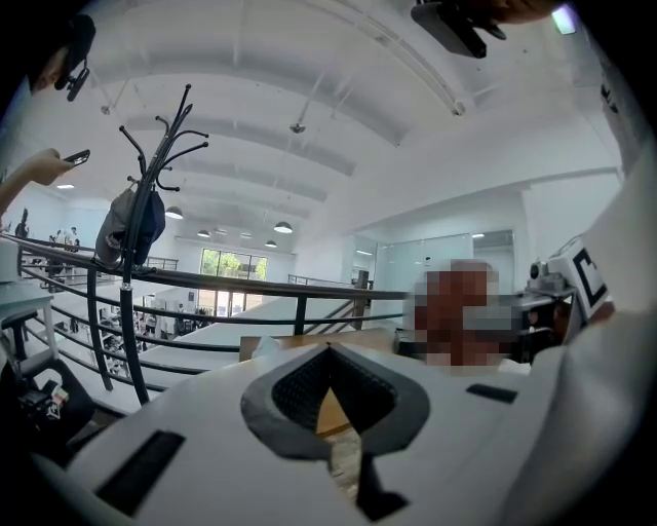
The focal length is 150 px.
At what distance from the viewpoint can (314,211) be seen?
5375 mm

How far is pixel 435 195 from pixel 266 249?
6112mm

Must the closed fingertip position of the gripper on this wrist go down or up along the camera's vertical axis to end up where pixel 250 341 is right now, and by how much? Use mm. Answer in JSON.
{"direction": "down", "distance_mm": 323}

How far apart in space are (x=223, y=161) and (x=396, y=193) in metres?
4.25

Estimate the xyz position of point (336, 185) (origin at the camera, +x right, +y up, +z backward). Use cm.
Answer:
(24.3, 229.0, -412.8)

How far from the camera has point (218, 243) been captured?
5586 millimetres

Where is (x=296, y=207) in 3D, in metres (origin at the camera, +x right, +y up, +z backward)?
(-1.105, 2.061, -5.194)

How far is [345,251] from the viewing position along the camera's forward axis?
4.01 m

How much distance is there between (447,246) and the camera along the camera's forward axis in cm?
320.4

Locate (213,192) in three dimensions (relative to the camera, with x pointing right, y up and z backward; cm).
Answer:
(-374.8, 239.3, -412.3)

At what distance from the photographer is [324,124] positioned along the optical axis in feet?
7.53

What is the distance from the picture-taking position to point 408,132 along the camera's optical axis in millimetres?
2072

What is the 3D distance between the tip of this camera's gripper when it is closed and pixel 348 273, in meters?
3.99

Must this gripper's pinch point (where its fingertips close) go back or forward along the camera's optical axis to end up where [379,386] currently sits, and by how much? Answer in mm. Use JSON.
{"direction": "back", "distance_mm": 51}

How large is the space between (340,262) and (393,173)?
2.38 m

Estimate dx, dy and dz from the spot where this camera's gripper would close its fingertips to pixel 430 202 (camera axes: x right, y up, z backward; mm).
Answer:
(1407, 917, -1710)

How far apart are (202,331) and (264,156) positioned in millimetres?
3825

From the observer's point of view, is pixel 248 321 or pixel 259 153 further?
pixel 259 153

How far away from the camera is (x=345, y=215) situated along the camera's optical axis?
3.72 m

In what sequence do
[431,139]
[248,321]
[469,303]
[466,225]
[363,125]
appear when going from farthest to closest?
[466,225] > [363,125] > [431,139] > [248,321] > [469,303]

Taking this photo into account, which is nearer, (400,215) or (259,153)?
(400,215)

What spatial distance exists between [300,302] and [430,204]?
2128 mm

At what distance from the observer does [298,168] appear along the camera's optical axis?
3564 millimetres

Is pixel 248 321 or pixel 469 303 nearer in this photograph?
pixel 469 303

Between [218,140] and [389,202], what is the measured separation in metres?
3.87

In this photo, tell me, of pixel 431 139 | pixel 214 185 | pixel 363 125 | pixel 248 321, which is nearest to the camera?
pixel 248 321

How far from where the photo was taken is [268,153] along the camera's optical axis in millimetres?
3021
